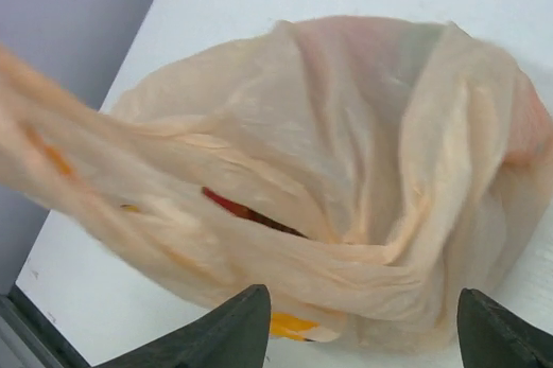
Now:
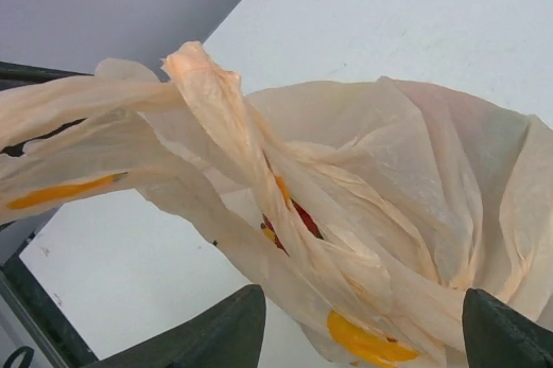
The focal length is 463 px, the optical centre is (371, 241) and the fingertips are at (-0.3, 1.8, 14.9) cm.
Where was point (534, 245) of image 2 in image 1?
[428, 175]
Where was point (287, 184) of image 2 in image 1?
[70, 155]
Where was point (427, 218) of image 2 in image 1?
[307, 171]
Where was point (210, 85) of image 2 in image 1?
out of view
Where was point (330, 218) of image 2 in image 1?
[143, 187]
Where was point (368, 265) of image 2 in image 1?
[189, 232]
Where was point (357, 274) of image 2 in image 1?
[177, 243]
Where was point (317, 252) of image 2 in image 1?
[119, 227]
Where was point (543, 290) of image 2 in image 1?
[438, 226]
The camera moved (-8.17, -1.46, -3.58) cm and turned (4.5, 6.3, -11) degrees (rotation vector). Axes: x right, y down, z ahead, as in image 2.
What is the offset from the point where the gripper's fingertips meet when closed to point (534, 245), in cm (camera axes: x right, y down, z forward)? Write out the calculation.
Same point in image 1: (428, 175)
Lens distortion: small
With the camera's turn undone = (428, 175) rotated by (-4.5, -6.3, 11) degrees = (385, 219)
Parallax in x = 385 − 534 = -149 px
Pixels from centre = 385 − 371 = 14 px
Depth = (focal length × move right − pixels from centre × move ahead) ÷ parallax = (463 × (-8.17) − 14 × (-3.58)) ÷ (-149) = (-3782.71 − (-50.12)) ÷ (-149) = -3732.59 ÷ (-149) = 25.1 cm
Right of the camera = (x − centre x) × depth ÷ focal length = (534 − 371) × 25.1 ÷ 463 = 8.8 cm
Down from the camera = (y − centre y) × depth ÷ focal length = (245 − 241) × 25.1 ÷ 463 = 0.2 cm
From the fingertips = (right, down, depth) − fingertips = (8.8, 0.2, 25.1) − (-0.3, 1.8, 14.9) = (9.1, -1.6, 10.2) cm
Between the fingers? no
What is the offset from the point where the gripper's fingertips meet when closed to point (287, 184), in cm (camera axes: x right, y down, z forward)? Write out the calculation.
Same point in image 1: (70, 155)
Lens distortion: small
With the camera's turn undone = (70, 155) rotated by (-4.5, -6.3, 11) degrees = (19, 123)
Parallax in x = 19 − 287 = -268 px
Pixels from centre = 19 − 371 = -352 px
Depth = (focal length × move right − pixels from centre × move ahead) ÷ parallax = (463 × (-8.17) − (-352) × (-3.58)) ÷ (-268) = (-3782.71 − 1260.16) ÷ (-268) = -5042.87 ÷ (-268) = 18.8 cm
Right of the camera = (x − centre x) × depth ÷ focal length = (287 − 371) × 18.8 ÷ 463 = -3.4 cm
Down from the camera = (y − centre y) × depth ÷ focal length = (184 − 241) × 18.8 ÷ 463 = -2.3 cm
From the fingertips = (right, down, depth) − fingertips = (-3.4, -2.3, 18.8) − (-0.3, 1.8, 14.9) = (-3.1, -4.1, 3.9) cm
Between the fingers? no
